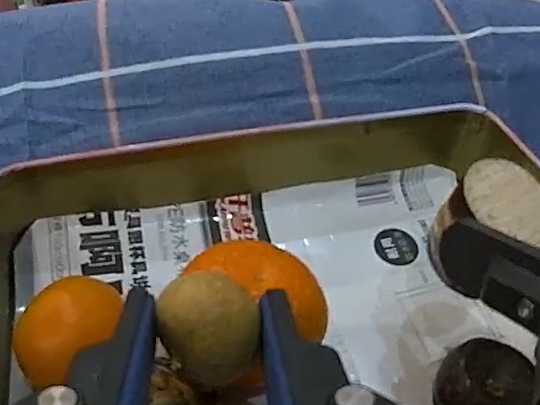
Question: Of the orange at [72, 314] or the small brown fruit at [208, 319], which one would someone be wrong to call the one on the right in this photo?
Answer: the orange

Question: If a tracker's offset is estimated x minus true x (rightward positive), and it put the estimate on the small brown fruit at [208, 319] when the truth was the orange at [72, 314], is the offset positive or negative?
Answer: positive

